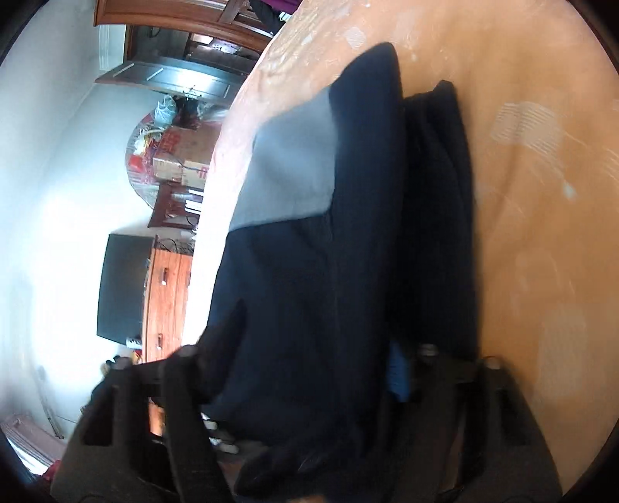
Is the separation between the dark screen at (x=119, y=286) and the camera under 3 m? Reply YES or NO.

YES

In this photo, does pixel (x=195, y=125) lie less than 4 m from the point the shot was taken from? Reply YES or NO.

YES

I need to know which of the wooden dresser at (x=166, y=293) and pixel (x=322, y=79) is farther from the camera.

the wooden dresser at (x=166, y=293)

